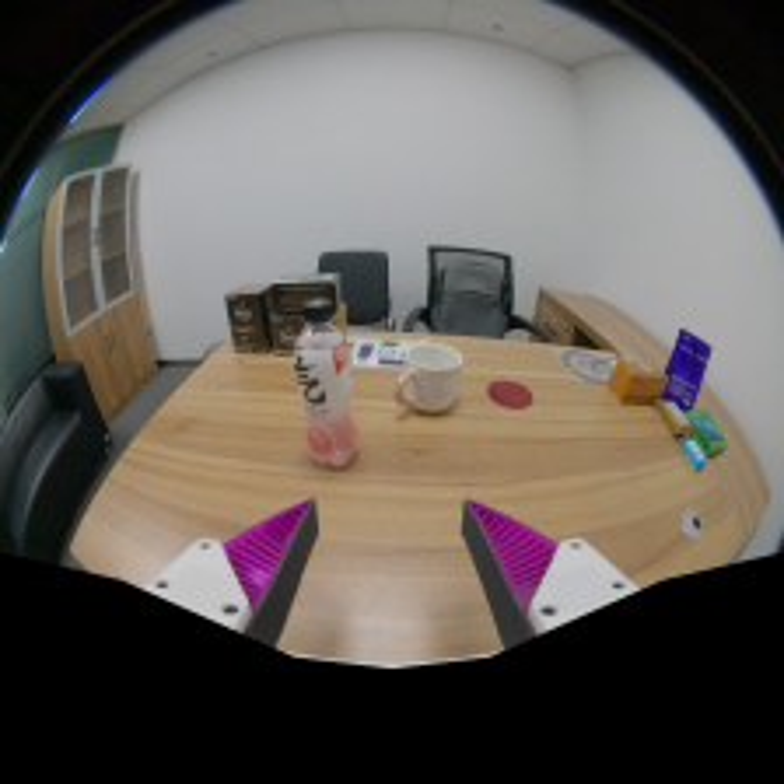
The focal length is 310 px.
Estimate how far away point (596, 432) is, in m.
0.449
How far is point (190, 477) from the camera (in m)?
0.348
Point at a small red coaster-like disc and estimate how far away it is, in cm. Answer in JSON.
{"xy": [505, 393], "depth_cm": 54.3}
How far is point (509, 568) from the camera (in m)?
0.088
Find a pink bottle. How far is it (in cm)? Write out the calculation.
Pixel: (323, 355)
Edge pixels: (299, 384), (348, 382)
Size in pixels = sqrt((348 - 299)^2 + (384 - 382)^2) = 49 px
Actual size: about 5.2 cm
Depth = focal length * actual size / size in pixels = 310 * 5.2 / 49 = 32.9 cm
